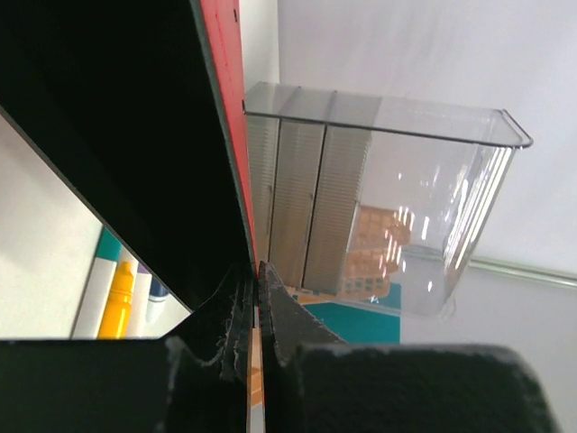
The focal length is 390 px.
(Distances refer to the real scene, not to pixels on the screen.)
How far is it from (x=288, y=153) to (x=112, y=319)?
290 mm

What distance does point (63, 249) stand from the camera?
0.20 metres

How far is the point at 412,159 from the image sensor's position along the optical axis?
17.87 inches

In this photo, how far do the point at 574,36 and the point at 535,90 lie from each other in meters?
0.09

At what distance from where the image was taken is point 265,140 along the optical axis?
456 mm

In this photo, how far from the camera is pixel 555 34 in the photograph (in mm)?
597

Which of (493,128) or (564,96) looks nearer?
(493,128)

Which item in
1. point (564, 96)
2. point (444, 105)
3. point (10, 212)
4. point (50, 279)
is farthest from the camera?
point (564, 96)

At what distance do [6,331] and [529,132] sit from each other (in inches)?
32.28

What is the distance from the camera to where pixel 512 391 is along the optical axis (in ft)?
0.10

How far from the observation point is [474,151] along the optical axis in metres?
0.43

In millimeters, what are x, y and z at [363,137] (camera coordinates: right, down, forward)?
(82, -87, 442)

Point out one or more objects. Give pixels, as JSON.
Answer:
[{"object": "red book", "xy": [231, 108]}]

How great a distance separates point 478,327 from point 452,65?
65.5cm

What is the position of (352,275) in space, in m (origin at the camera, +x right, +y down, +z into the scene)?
(0.090, 0.084, 0.560)

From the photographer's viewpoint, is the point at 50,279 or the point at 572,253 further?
the point at 572,253

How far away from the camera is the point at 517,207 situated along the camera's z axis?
0.87m

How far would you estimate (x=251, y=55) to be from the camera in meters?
0.50
